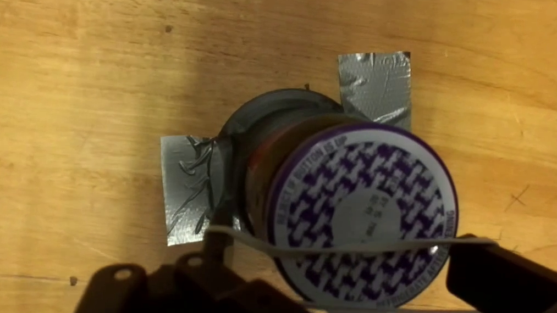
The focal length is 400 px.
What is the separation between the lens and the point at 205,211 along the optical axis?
10.35 inches

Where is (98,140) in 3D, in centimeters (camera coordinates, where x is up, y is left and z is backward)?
(1.0, 11.2, -24.8)

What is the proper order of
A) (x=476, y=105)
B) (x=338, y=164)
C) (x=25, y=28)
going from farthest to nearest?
(x=476, y=105)
(x=25, y=28)
(x=338, y=164)

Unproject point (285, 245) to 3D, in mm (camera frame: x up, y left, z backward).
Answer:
(-30, -2, -136)

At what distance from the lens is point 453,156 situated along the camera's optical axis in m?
0.288

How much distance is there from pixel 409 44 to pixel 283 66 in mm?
85

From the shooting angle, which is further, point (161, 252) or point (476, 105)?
point (476, 105)

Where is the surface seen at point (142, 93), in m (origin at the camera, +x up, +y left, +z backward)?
(0.039, 0.084, -0.249)

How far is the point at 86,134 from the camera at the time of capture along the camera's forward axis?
246 millimetres

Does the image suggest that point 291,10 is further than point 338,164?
Yes

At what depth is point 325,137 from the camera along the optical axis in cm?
13.8

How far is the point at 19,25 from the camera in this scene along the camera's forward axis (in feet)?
0.766

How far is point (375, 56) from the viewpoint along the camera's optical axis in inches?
10.61

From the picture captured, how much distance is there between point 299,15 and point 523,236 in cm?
22.9

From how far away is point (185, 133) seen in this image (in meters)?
0.256

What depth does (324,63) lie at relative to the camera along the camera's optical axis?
0.265m

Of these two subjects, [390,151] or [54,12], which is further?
[54,12]

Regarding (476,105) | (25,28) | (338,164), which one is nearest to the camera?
(338,164)

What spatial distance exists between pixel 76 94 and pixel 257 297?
204 mm

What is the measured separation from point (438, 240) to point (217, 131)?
0.158m

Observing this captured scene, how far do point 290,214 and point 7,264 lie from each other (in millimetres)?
213

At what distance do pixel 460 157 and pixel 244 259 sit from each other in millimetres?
167

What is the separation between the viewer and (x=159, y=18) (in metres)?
0.245
